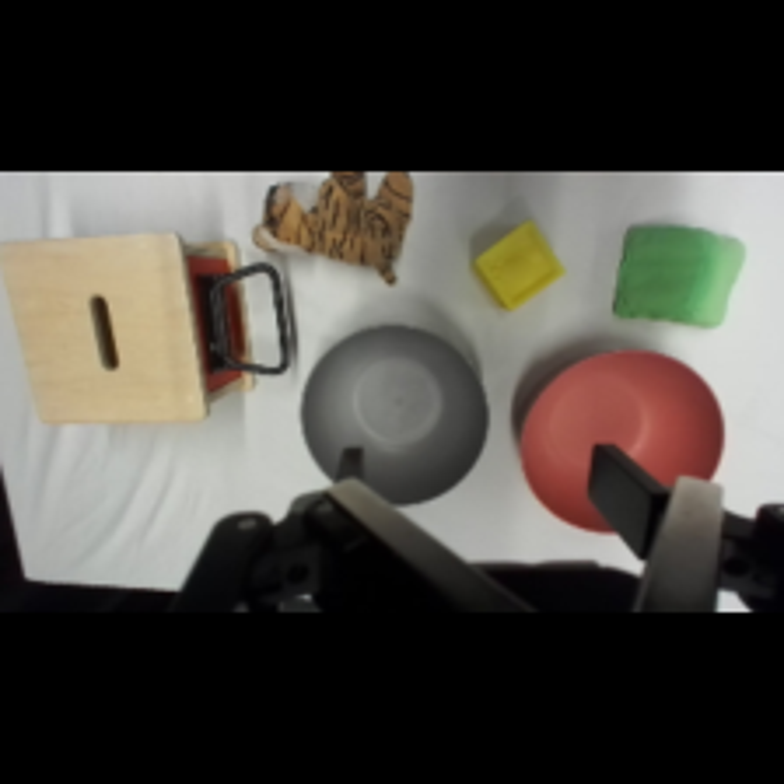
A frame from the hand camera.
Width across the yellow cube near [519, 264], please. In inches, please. 2.2 in.
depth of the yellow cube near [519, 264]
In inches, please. 14.1 in.
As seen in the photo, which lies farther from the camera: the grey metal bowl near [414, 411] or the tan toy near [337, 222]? The grey metal bowl.
